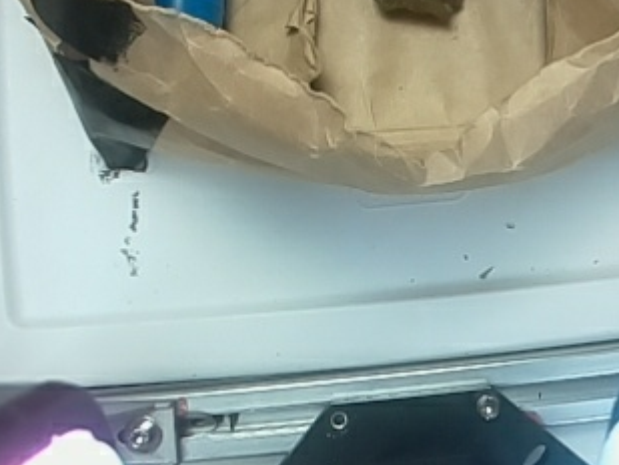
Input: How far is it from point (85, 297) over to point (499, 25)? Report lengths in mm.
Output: ~214 mm.
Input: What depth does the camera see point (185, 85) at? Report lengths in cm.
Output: ~16.9 cm.
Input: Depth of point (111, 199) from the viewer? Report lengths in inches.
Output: ~11.4 in.
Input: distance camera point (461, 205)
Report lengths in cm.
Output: ~27.7 cm.
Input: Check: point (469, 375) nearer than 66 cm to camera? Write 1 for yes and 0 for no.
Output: 1
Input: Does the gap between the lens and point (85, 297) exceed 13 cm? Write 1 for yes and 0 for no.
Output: 1
